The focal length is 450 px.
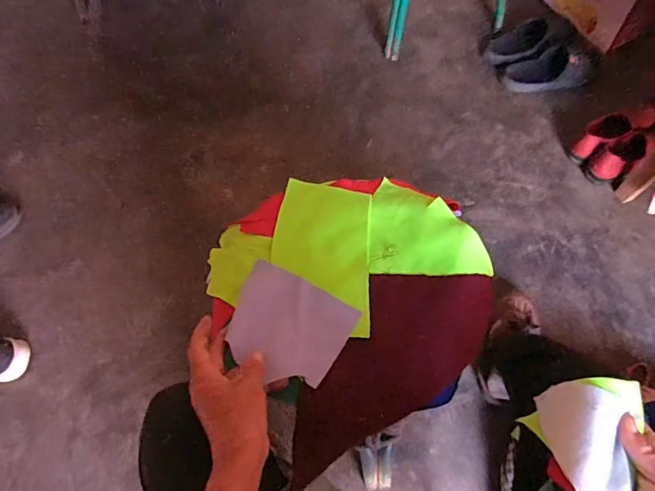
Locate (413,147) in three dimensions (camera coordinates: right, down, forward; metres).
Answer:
(0.211, -0.240, 1.106)

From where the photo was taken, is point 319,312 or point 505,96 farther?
point 505,96

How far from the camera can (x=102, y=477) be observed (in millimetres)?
812

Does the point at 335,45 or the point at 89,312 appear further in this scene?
the point at 335,45

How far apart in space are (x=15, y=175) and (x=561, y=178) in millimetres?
1296

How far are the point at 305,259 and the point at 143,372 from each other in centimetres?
55.5

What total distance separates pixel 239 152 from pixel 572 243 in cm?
80.0

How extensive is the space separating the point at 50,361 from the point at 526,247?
39.74 inches

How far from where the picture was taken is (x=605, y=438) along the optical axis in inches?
14.63

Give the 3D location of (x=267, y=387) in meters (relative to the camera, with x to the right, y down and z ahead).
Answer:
(-0.059, 0.140, 0.447)

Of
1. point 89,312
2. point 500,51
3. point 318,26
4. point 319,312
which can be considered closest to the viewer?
point 319,312

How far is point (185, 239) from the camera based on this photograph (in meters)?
1.029

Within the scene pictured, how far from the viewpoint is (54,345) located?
36.47 inches

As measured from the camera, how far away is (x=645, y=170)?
0.968 metres

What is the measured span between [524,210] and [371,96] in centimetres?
48.5

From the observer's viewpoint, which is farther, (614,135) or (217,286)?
(614,135)

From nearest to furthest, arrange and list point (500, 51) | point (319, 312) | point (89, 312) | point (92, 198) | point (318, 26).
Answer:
point (319, 312), point (89, 312), point (92, 198), point (500, 51), point (318, 26)

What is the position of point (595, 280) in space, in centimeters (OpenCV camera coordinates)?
(54.7, 7.1, 92.0)

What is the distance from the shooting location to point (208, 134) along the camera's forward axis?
116.1 cm

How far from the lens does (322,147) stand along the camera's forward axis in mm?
1123

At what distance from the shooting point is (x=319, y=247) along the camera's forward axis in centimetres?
53.1

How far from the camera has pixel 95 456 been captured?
0.828m

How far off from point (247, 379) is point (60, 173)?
95.2cm
